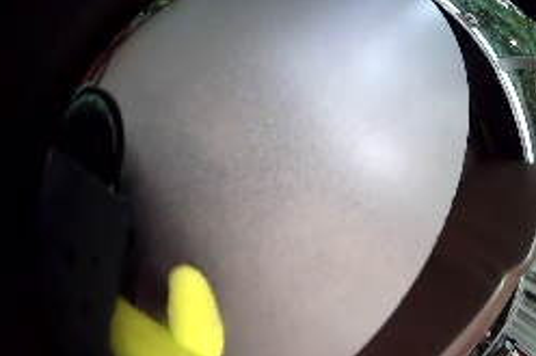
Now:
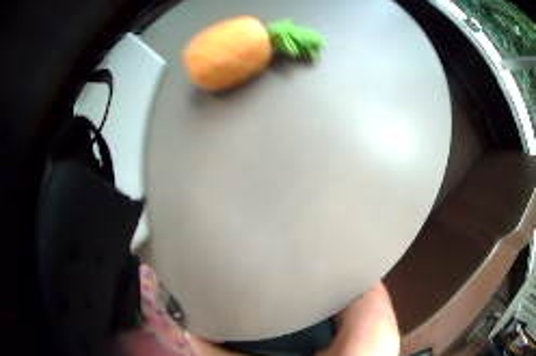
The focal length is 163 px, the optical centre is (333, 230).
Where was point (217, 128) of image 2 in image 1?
out of view
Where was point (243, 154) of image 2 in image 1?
out of view
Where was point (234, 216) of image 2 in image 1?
out of view
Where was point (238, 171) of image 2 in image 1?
out of view
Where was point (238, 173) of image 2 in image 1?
out of view
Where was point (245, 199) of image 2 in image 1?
out of view
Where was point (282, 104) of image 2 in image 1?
out of view
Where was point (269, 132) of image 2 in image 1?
out of view
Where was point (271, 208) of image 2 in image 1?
out of view
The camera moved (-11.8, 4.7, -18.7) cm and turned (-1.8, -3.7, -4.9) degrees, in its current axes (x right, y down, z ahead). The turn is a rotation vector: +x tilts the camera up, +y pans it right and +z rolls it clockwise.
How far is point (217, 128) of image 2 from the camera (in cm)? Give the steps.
In image 1: out of view, so can't triangulate
Estimated depth ≈ 16.5 cm
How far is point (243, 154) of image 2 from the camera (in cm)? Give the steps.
In image 1: out of view, so can't triangulate
Estimated depth ≈ 18.7 cm
